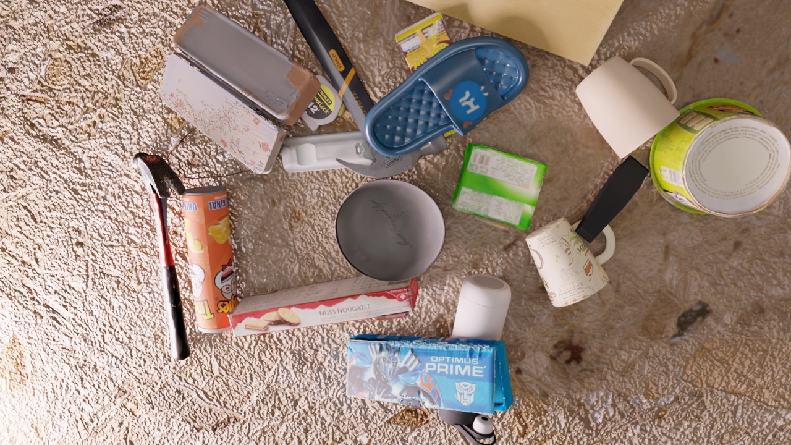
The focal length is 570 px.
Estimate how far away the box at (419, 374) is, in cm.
78.5
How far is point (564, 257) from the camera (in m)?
0.718
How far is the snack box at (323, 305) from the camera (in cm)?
82.7
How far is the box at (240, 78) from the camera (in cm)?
74.7
